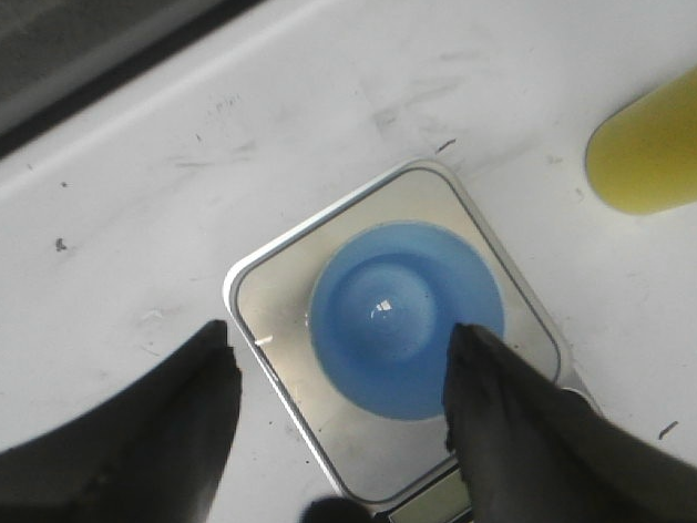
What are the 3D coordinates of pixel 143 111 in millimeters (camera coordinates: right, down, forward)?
(-123, -90, 324)

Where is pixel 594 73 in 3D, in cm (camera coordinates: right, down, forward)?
(15.5, -11.8, 34.0)

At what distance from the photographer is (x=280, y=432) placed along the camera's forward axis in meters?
0.316

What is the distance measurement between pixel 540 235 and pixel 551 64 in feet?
0.357

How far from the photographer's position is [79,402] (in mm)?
312

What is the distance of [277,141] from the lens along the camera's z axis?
0.326m

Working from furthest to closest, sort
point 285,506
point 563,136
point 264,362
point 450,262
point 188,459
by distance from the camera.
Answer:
point 563,136 → point 285,506 → point 264,362 → point 450,262 → point 188,459

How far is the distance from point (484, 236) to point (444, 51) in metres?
0.126

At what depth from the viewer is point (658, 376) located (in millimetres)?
327

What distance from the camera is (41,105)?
30.7 centimetres

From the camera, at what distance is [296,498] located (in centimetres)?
31.3

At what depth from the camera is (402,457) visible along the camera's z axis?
0.283 m

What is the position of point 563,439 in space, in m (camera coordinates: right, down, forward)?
(0.029, 0.024, 0.075)

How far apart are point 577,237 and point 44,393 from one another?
323 millimetres

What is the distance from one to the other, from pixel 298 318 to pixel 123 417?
204 mm

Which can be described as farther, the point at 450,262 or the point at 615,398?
the point at 615,398

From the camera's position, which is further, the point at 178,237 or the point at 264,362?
the point at 178,237

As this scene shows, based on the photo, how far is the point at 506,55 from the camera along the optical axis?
13.29 inches

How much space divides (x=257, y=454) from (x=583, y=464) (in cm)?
27.0

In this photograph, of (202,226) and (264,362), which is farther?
(202,226)

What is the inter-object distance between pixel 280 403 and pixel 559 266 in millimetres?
184

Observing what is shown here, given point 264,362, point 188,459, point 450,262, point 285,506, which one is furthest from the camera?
point 285,506

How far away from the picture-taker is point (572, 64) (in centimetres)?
34.0
